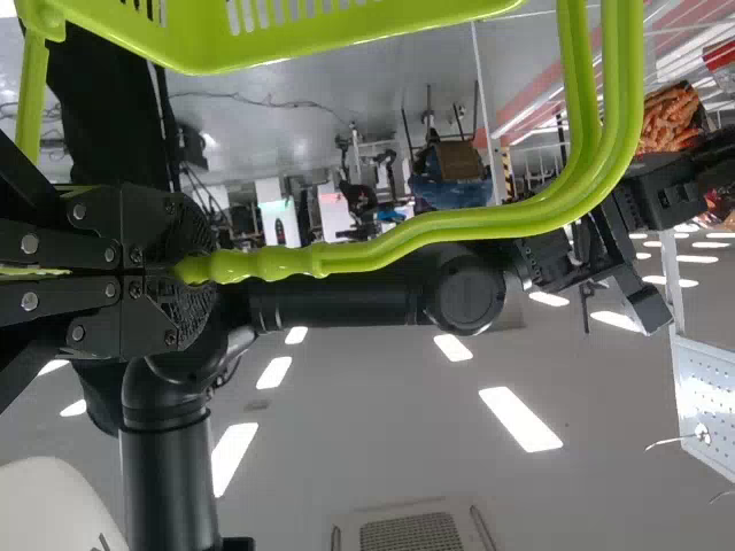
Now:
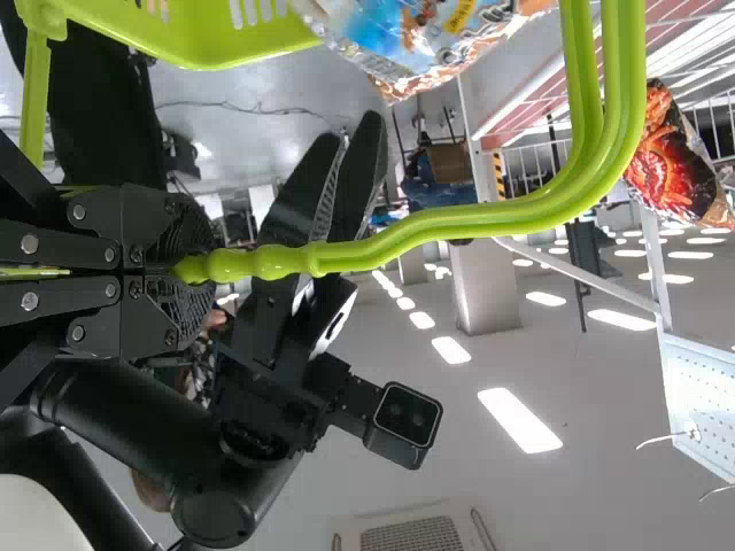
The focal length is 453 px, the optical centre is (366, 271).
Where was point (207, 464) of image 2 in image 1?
moved
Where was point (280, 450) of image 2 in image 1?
moved
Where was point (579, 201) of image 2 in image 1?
moved
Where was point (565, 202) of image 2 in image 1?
moved
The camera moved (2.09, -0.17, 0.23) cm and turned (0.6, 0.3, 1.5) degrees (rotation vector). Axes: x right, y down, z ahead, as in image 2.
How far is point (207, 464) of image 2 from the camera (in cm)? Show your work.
Match in image 1: it moved, so can't triangulate
Depth ≈ 32.4 cm
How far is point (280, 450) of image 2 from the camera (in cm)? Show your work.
Match in image 1: it moved, so can't triangulate
Depth ≈ 30.0 cm
